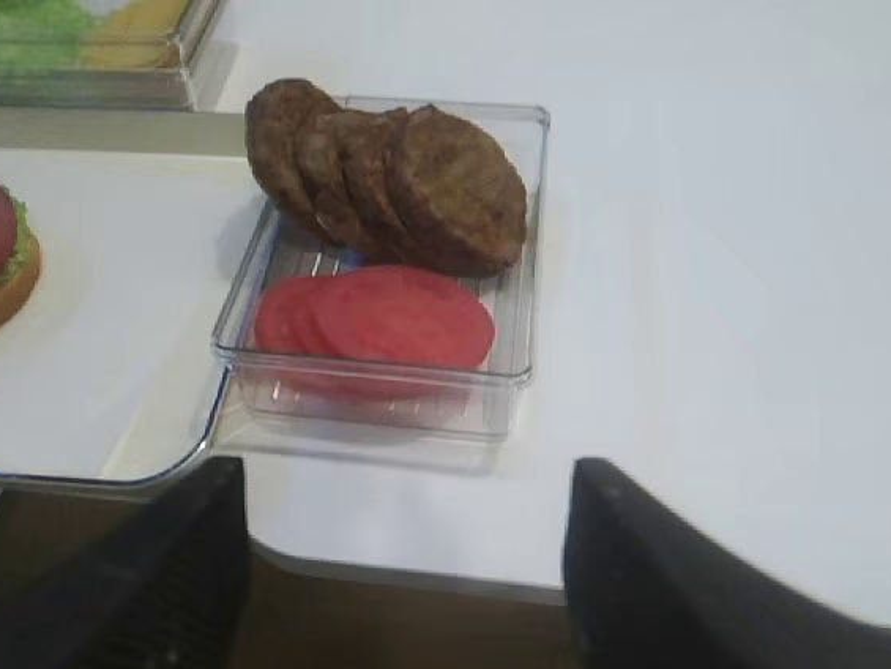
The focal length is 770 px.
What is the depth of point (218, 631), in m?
0.108
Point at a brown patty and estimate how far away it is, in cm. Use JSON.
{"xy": [458, 193], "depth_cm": 38.5}
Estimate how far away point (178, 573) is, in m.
0.092
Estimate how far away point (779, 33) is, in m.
0.551
